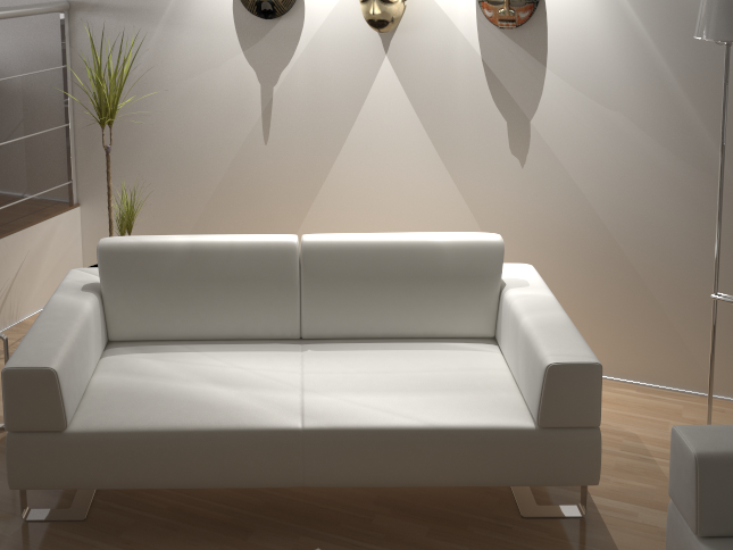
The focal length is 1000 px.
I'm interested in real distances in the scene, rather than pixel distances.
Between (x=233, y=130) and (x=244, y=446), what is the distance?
193 centimetres

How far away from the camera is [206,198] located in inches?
188

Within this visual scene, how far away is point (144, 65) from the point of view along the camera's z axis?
467 centimetres

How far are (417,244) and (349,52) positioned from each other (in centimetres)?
109

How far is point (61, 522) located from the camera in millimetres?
3288

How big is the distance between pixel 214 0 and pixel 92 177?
1179 millimetres

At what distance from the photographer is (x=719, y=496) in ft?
8.54

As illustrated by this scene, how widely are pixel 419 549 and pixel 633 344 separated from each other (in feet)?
4.83

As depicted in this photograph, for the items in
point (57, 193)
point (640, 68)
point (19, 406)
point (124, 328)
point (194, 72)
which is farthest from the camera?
point (57, 193)

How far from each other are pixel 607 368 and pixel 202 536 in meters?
1.88

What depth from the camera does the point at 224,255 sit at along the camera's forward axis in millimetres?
3581

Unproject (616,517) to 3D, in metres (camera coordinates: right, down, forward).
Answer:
(0.77, 0.74, 3.40)

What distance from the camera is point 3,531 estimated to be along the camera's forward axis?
323 centimetres

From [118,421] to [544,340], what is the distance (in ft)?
4.32

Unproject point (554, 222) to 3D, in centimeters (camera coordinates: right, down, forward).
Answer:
(76, -22, 418)

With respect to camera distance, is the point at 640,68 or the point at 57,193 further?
the point at 57,193

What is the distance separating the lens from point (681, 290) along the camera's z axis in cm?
409

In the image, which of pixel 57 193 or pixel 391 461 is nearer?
pixel 391 461

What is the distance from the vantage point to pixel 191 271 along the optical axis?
3571 mm

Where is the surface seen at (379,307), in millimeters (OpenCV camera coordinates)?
(42, 108, 3623)

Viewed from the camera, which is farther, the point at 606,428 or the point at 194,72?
the point at 194,72

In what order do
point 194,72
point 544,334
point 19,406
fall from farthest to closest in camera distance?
point 194,72 > point 544,334 > point 19,406

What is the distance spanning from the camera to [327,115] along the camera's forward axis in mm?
4398
